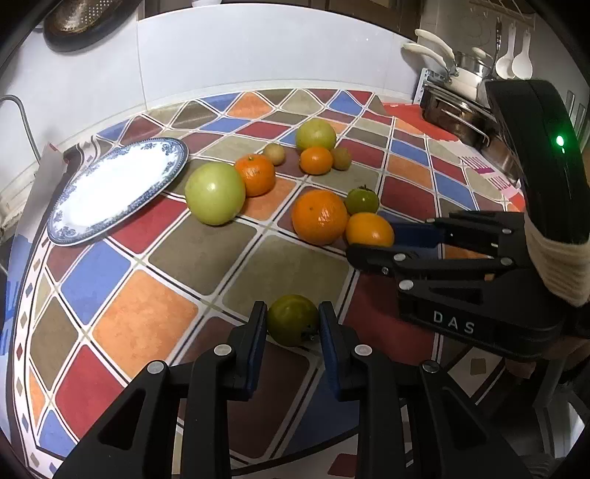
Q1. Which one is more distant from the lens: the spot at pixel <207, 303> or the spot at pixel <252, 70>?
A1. the spot at pixel <252, 70>

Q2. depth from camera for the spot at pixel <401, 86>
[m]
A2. 0.484 metres

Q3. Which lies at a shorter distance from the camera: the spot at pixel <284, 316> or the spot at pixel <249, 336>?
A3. the spot at pixel <249, 336>

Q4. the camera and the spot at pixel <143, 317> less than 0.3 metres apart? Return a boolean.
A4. true

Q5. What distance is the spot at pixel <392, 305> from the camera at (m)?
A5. 0.144 metres

